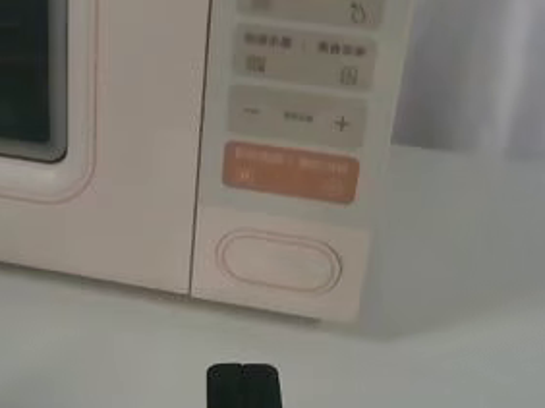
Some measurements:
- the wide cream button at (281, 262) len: 2.3 inches
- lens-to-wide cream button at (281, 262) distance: 13.9 inches
